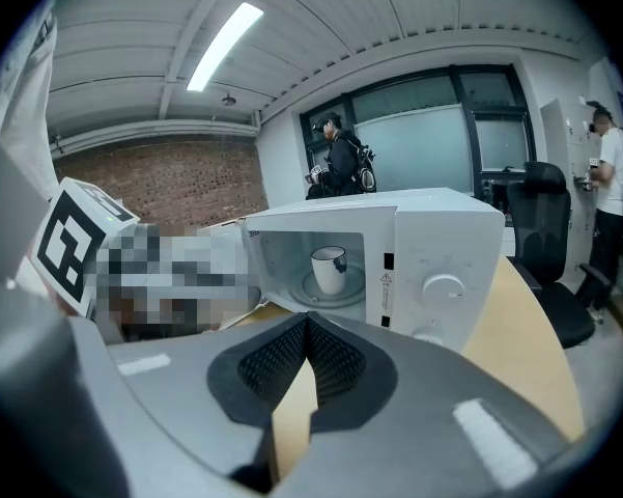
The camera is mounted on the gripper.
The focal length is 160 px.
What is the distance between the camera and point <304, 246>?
approx. 1.8 feet
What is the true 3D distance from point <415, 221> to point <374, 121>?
approx. 8.0 feet
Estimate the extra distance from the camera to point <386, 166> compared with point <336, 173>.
approx. 2.4 feet
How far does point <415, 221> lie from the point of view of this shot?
approx. 0.4 feet
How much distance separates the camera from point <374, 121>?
approx. 5.5 feet
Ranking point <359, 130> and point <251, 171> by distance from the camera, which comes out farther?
point <251, 171>
